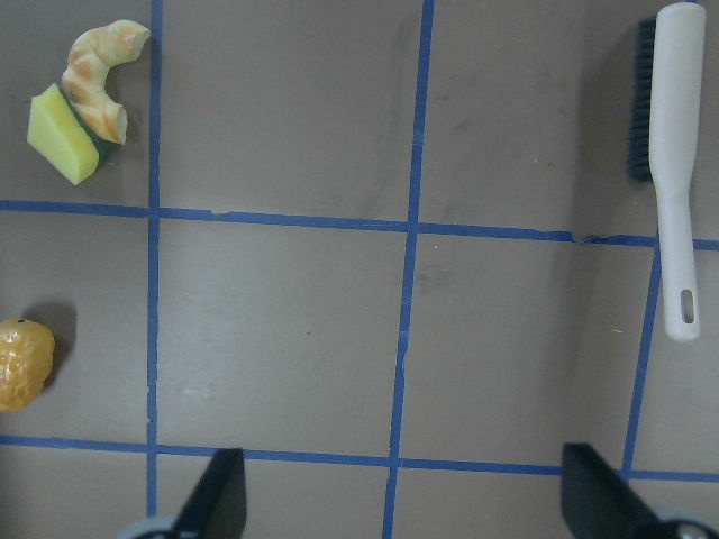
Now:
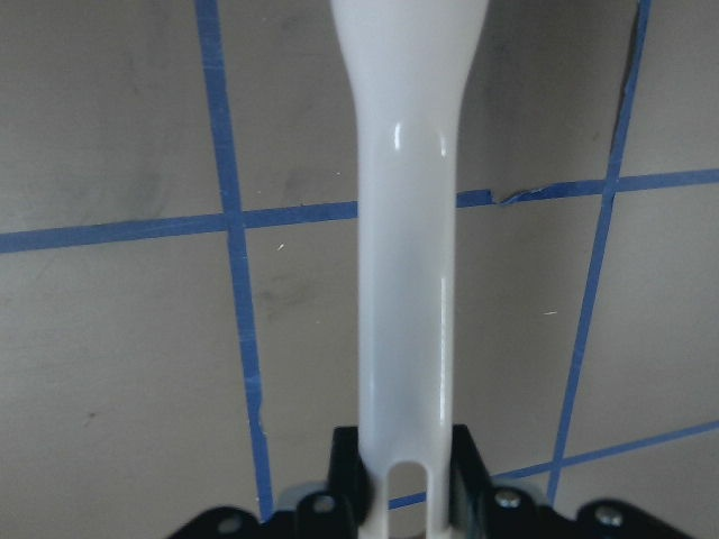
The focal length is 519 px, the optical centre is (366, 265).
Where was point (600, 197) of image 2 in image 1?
[652, 249]
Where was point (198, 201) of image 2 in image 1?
[395, 213]
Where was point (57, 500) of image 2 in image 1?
[274, 388]
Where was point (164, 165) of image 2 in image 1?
[382, 191]
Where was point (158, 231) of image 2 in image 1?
[371, 227]
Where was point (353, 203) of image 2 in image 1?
[482, 228]
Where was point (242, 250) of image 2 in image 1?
[413, 246]
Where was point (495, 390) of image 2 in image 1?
[572, 386]
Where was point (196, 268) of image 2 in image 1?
[386, 252]
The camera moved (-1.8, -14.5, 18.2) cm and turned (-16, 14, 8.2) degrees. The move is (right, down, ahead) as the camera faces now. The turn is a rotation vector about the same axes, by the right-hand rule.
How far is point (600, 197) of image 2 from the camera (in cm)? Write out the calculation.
Match in image 1: (652, 249)
Lens distortion: small
Corrected for the turn = (652, 249) rotated by (16, -14, -8.2) degrees = (499, 76)
Shift in y = 76 - 197 = -121 px
Pixels from centre = 76 - 265 = -189 px
Depth = (focal length · move down - pixels from centre · move ahead) / shift = (519 · (-14.5) - (-189) · 18.2) / (-121) = (-7525.5 - (-3439.8)) / (-121) = -4085.7 / (-121) = 33.8 cm
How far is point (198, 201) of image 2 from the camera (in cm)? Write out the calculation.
Match in image 1: (395, 213)
Lens distortion: small
Corrected for the turn = (395, 213) rotated by (16, -14, -8.2) degrees = (244, 61)
Shift in y = 61 - 201 = -140 px
Pixels from centre = 61 - 265 = -204 px
Depth = (focal length · move down - pixels from centre · move ahead) / shift = (519 · (-14.5) - (-204) · 18.2) / (-140) = (-7525.5 - (-3712.8)) / (-140) = -3812.7 / (-140) = 27.2 cm
